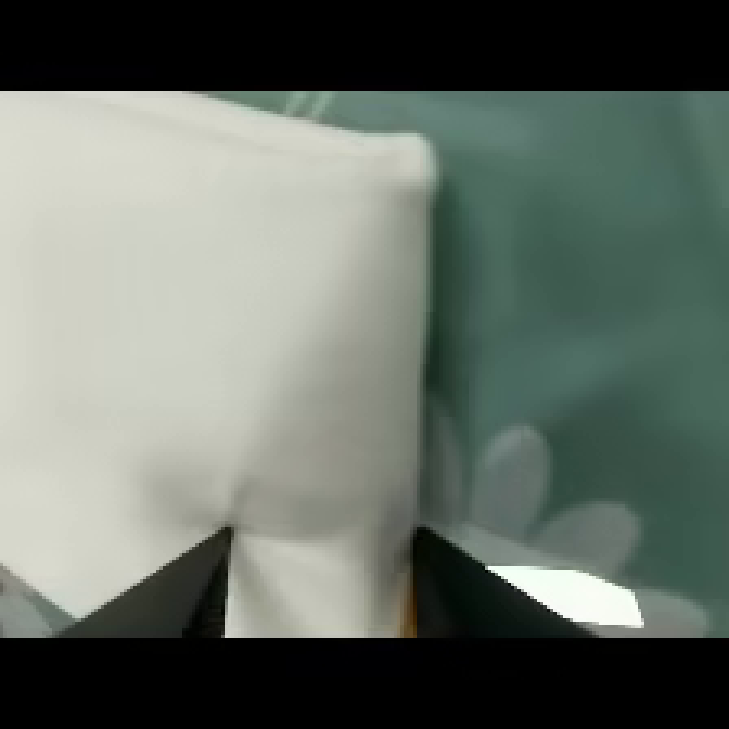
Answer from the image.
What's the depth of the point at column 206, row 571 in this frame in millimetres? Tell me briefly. Depth: 163 millimeters.
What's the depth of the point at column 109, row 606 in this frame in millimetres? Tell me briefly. Depth: 142 millimeters.
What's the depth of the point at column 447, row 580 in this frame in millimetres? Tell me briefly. Depth: 162 millimeters.
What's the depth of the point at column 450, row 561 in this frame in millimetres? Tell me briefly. Depth: 168 millimeters.
